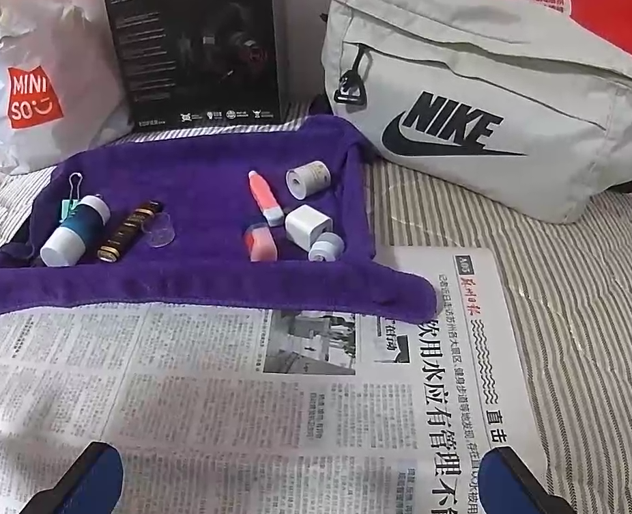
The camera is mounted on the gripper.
Does the surface at (x=193, y=161) fall at a range of less than 29 cm from the camera? Write 1 for yes and 0 for no.
=> 0
the depth at the surface at (x=3, y=167), in centimeters? Use a full sentence.
=> In camera coordinates, the surface at (x=3, y=167) has a depth of 50 cm.
From this vantage point, how far off is the surface at (x=237, y=93), in centimeters? Use a full sentence.
=> As far as I can tell, the surface at (x=237, y=93) is 51 cm from the camera.
So how far away from us is the surface at (x=148, y=477) in this picture, in centimeters? Use a full sentence.
=> The photo places the surface at (x=148, y=477) at a depth of 21 cm.
The surface at (x=211, y=295) vs the surface at (x=365, y=403): how much deeper into the scene is the first, in centimeters? Use a full sentence.
=> Relative to the camera, the surface at (x=211, y=295) is deeper than the surface at (x=365, y=403) by 5 cm.
Depth reading at the surface at (x=210, y=343), in centimeters? Use a full sentence.
=> The estimated depth of the surface at (x=210, y=343) from the camera is 28 cm.
